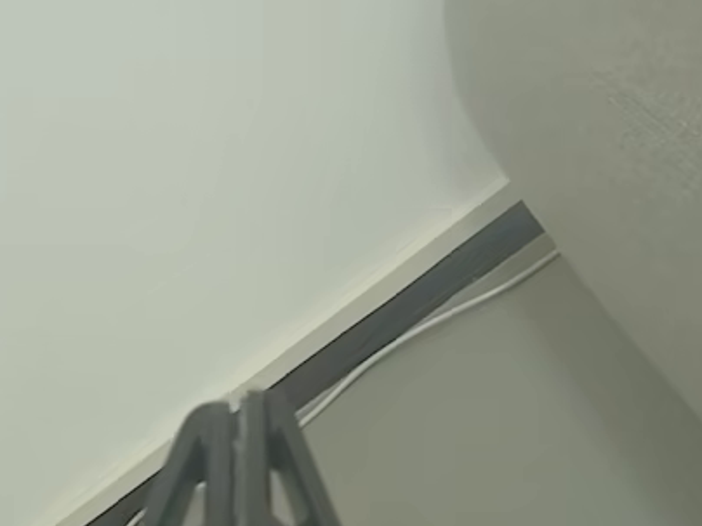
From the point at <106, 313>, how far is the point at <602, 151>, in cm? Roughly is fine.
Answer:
They're about 51 centimetres apart.
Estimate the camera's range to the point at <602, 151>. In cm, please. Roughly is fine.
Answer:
Looks like 34 centimetres.
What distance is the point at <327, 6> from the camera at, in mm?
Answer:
649 millimetres.
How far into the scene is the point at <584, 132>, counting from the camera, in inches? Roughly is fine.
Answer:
About 14 inches.
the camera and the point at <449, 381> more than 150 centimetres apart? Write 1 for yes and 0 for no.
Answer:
0
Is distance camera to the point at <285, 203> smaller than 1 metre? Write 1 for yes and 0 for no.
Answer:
1
